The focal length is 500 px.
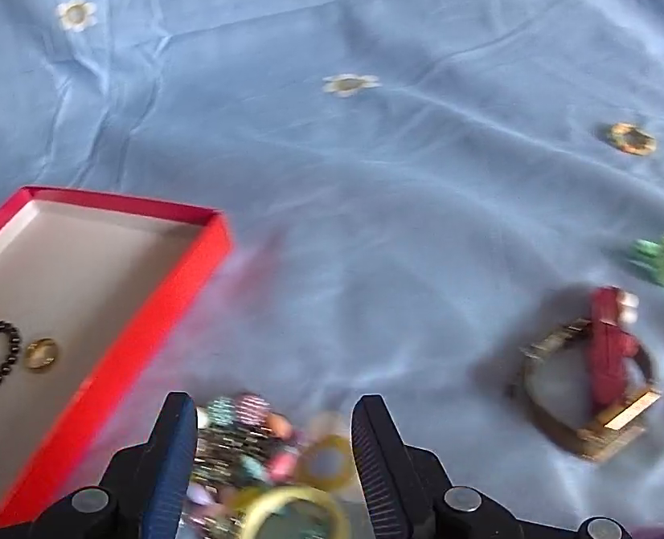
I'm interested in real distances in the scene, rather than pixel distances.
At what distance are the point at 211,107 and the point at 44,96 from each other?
24.3 centimetres

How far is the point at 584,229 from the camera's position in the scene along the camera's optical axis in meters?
0.233

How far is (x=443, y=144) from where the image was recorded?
1.002 ft

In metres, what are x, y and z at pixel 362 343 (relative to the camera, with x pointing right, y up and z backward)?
(0.014, -0.034, -0.224)

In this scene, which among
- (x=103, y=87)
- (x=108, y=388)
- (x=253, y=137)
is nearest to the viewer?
(x=108, y=388)

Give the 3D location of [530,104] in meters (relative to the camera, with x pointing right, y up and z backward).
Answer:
(0.148, 0.120, -0.329)

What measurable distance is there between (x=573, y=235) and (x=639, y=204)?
49mm

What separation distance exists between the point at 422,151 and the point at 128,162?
0.246 metres

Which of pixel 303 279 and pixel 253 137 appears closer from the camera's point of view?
pixel 303 279

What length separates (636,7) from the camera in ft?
1.141

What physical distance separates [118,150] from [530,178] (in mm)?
340

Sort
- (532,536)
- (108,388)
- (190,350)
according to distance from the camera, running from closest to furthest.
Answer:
1. (532,536)
2. (108,388)
3. (190,350)

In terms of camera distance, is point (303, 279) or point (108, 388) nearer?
point (108, 388)

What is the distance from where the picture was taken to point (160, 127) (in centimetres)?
40.2

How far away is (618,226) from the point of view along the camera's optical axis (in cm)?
22.9

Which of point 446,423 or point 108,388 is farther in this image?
point 108,388

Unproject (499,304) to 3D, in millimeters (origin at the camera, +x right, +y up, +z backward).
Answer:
(78, -16, -221)

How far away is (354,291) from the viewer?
9.67 inches

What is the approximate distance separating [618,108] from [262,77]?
0.306 meters

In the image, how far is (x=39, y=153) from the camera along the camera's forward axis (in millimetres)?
471

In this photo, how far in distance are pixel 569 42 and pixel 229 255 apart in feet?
1.099

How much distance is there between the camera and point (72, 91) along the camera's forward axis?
1.571 ft

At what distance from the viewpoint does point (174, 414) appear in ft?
0.335
